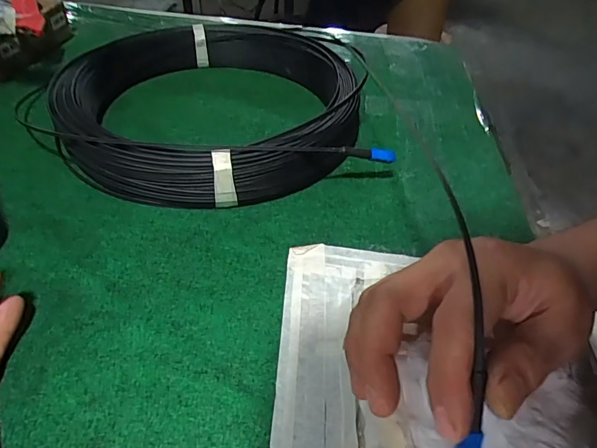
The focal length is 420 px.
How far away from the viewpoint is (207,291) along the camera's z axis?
1.003 feet

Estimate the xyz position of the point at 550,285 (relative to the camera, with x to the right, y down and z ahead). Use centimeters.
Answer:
(12.0, 2.9, 20.2)

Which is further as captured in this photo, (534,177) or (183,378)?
(534,177)

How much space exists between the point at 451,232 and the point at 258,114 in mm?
252

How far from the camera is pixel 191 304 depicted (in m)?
0.30

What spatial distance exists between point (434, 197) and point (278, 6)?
235.9 cm

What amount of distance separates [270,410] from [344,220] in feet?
0.57

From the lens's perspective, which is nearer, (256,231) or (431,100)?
(256,231)

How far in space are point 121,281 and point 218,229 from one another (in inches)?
3.33

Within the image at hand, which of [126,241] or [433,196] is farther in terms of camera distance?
[433,196]

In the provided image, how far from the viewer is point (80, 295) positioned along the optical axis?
0.30 m

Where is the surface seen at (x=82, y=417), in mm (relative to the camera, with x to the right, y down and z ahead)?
(-121, 108, 237)

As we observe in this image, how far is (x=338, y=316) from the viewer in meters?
0.29

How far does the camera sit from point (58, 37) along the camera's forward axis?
561 millimetres

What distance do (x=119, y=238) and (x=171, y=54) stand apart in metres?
0.29

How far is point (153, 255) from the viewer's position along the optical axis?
32.8 centimetres

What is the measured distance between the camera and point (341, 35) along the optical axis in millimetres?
671

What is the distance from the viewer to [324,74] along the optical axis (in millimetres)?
487

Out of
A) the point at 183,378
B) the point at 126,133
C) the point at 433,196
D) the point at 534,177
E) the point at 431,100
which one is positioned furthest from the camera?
the point at 534,177

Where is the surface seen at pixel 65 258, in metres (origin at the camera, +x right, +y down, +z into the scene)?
(-0.174, 0.026, 0.317)

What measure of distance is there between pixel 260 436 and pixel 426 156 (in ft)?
1.03

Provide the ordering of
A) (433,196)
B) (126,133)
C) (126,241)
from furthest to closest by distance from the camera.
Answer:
(126,133)
(433,196)
(126,241)

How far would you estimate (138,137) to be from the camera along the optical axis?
45.1 centimetres
